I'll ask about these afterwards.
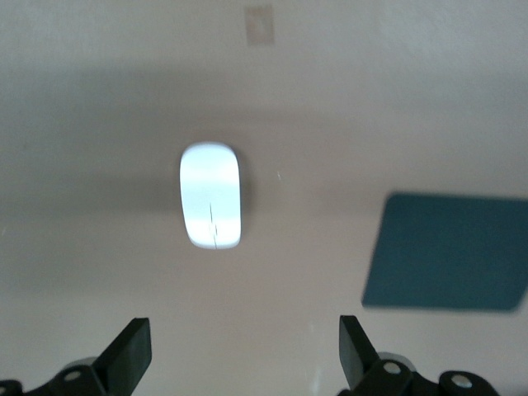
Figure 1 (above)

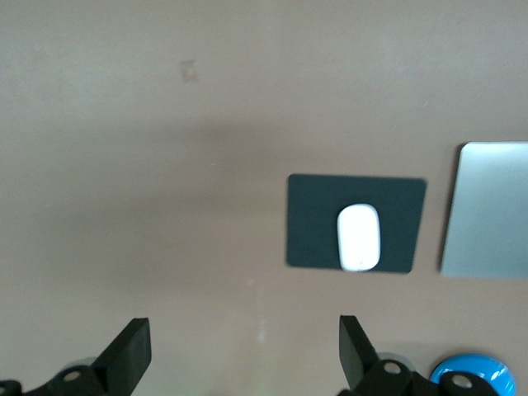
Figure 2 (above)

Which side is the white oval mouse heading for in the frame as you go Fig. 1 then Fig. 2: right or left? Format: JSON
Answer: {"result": "right"}
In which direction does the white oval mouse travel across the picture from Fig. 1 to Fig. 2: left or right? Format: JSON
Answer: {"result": "right"}
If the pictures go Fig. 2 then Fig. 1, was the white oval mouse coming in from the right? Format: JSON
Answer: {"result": "yes"}
